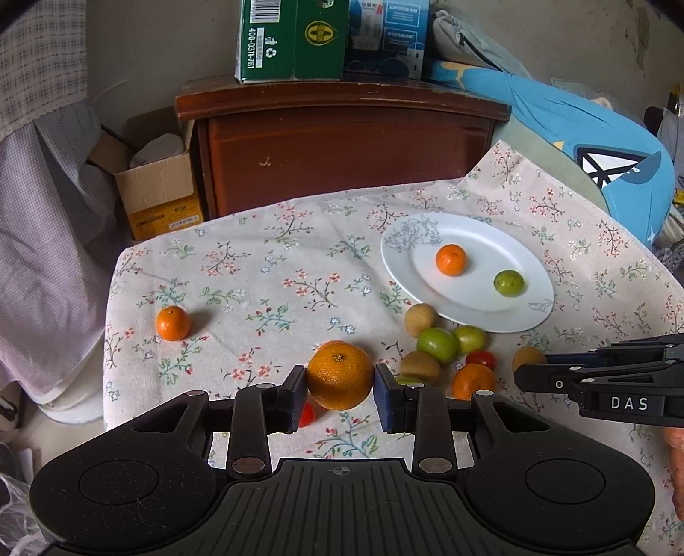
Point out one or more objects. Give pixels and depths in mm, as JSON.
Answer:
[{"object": "large mandarin", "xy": [339, 375], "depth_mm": 136}, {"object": "cardboard box", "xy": [158, 187], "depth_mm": 414}, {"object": "wooden cabinet", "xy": [342, 146], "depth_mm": 378}]

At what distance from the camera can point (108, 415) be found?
183mm

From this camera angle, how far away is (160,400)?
0.661ft

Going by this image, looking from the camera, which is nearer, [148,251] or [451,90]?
[148,251]

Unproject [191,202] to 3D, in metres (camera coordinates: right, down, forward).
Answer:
(-0.251, -0.155, 0.472)

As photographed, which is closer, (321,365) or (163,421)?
(163,421)

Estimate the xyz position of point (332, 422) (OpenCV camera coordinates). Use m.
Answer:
(-0.007, 0.087, 0.207)

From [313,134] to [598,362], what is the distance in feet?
1.214

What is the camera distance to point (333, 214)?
38.7cm

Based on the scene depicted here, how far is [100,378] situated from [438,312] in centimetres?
57.7

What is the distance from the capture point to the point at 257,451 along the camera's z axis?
0.066m

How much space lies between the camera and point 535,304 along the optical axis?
29.2 centimetres

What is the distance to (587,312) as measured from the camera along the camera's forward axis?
0.996 feet

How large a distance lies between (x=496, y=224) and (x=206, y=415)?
0.442 m

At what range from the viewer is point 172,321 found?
0.765ft

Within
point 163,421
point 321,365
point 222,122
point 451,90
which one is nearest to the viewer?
point 163,421

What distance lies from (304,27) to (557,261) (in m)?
0.438

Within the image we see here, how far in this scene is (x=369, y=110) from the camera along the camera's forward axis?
353mm
